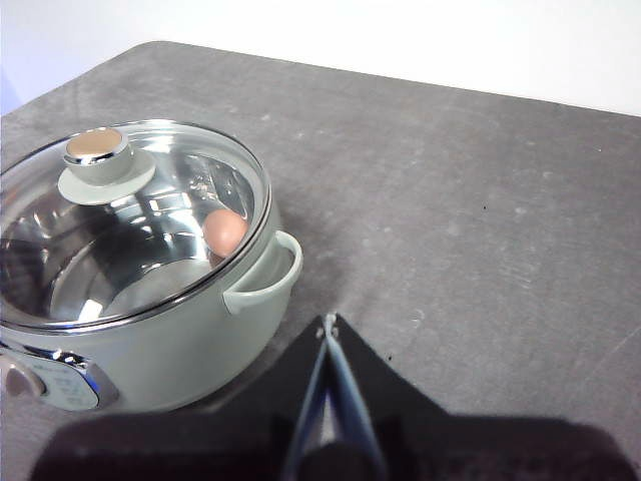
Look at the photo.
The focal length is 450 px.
What's the camera depth reading for the point at <113, 198>? Measure in cm. Roughly is fine.
33 cm.
What distance separates the point at <400, 275> from the camera? Measure in cm. Roughly is fine.
47 cm.
How far do you reckon the point at <618, 300> is from the point at <106, 133>? Measure in cm. Roughly is fine.
47 cm.
